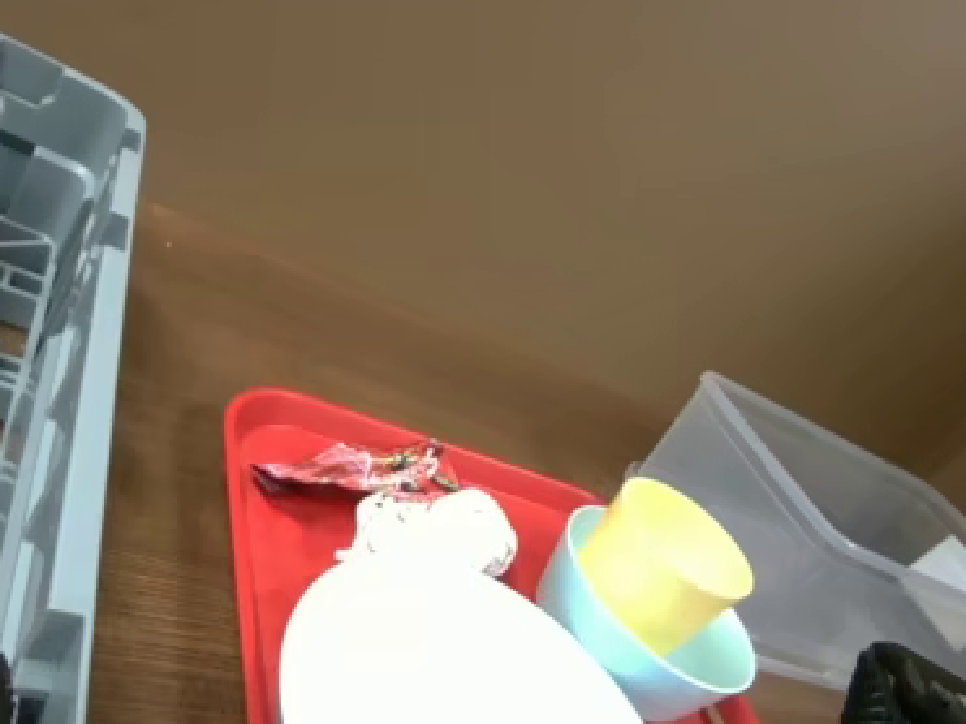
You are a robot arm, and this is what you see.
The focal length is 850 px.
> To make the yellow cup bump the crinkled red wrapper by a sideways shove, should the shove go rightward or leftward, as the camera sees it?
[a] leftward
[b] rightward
a
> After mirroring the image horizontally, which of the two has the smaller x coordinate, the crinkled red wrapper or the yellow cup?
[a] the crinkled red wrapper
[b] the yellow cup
b
